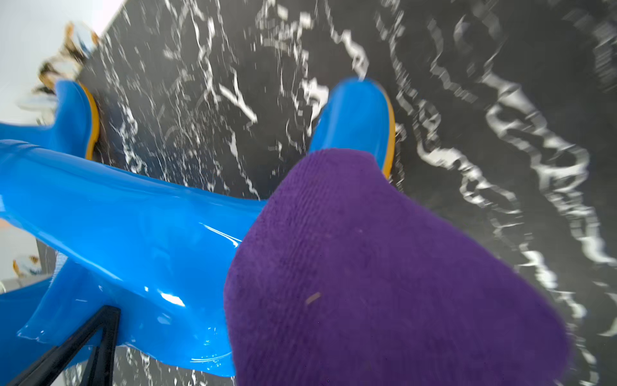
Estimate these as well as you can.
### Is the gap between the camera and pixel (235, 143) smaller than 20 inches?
Yep

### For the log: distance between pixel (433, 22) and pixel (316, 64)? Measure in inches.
4.6

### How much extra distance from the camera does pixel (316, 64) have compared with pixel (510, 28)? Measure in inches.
2.9

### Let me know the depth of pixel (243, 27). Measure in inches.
11.7

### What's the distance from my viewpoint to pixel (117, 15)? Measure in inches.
16.9

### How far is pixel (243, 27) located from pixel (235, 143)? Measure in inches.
5.8

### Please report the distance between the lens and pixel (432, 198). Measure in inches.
8.0

